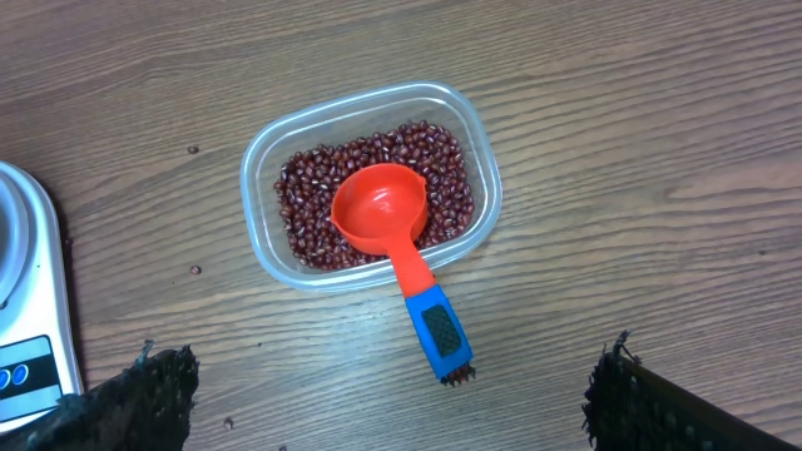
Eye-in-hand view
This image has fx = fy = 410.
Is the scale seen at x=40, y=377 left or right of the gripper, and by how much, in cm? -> Left 27.0 cm
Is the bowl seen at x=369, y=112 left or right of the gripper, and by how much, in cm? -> Left 2.1 cm
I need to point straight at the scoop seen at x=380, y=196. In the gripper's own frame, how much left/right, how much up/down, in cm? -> Left 1.4 cm, then down 3.3 cm
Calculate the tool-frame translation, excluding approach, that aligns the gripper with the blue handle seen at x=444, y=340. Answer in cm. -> Right 2.3 cm, then down 6.9 cm
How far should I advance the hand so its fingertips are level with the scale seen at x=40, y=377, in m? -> Around 0.155 m
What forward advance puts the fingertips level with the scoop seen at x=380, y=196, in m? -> Around 0.204 m
